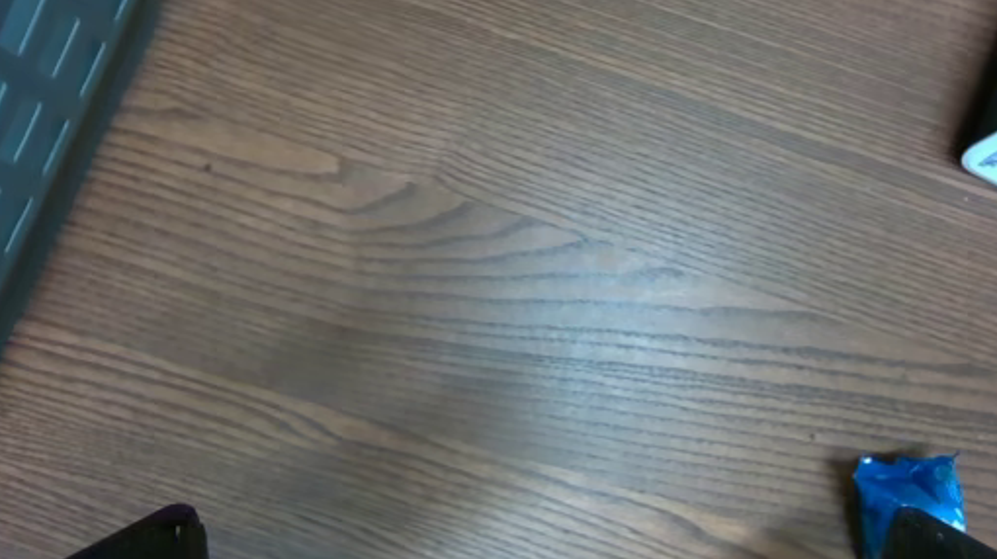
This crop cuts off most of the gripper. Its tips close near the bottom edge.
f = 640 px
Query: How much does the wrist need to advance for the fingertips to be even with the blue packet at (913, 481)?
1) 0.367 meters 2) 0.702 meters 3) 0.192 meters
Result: 3
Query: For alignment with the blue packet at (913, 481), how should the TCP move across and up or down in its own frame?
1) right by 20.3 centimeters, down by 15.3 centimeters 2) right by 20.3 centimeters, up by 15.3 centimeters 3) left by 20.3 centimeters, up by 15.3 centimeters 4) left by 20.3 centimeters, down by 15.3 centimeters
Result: 1
